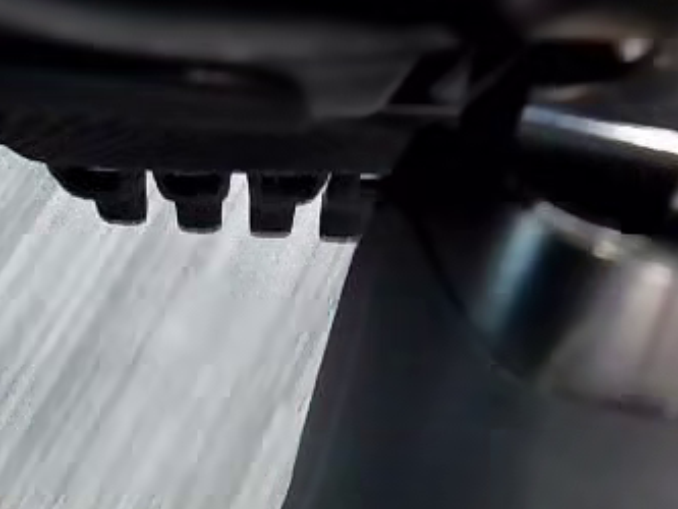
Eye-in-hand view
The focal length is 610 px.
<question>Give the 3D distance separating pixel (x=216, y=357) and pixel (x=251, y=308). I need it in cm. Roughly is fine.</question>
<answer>6 centimetres</answer>
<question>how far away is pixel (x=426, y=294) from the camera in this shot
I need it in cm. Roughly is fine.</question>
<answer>5 centimetres</answer>
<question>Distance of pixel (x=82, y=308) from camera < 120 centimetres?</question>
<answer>yes</answer>
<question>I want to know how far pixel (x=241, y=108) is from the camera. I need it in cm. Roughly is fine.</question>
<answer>5 centimetres</answer>
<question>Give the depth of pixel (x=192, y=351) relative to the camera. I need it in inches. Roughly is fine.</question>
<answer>21 inches</answer>
